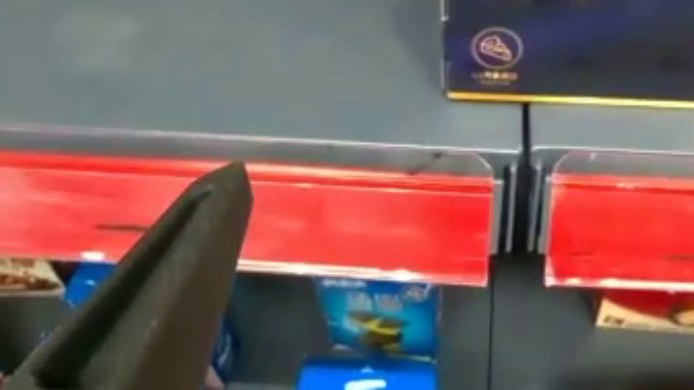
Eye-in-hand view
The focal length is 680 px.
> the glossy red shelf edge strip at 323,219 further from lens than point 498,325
No
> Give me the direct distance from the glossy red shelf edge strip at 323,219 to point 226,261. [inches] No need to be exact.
Around 5 inches
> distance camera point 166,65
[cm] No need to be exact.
Around 27 centimetres
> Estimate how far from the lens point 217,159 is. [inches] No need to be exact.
Around 10 inches
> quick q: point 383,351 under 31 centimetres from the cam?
No
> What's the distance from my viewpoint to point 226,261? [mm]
Around 113 millimetres
